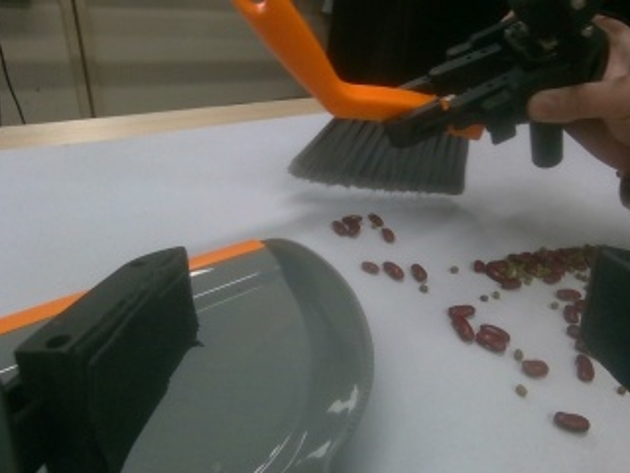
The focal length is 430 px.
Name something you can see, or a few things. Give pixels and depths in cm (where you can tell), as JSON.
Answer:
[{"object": "beans", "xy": [499, 296], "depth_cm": 25.7}, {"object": "dustpan", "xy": [262, 355], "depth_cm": 20.2}, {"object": "bristles", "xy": [380, 158]}]

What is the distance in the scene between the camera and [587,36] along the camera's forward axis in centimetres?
23.2

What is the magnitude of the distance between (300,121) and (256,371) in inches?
12.61

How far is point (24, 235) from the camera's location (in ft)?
0.83

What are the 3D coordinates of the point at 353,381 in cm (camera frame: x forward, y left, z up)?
(17.0, -1.6, -5.8)

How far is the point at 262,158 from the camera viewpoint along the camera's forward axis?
37.4 cm

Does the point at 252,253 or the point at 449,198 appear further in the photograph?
the point at 449,198

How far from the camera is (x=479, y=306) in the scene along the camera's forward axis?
249 mm

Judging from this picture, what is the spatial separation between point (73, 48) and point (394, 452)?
1445 millimetres

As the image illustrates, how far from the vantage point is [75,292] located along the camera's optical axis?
0.732 feet

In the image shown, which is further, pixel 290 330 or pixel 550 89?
pixel 550 89

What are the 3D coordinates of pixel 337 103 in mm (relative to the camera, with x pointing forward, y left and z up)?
(266, -14, 83)

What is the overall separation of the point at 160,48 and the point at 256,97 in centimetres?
40.5

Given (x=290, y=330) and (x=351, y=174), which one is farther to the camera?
(x=351, y=174)

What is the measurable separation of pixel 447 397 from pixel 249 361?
0.09 meters

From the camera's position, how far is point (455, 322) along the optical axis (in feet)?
0.77

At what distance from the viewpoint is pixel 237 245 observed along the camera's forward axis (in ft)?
0.87

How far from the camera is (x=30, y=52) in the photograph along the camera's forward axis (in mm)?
1197
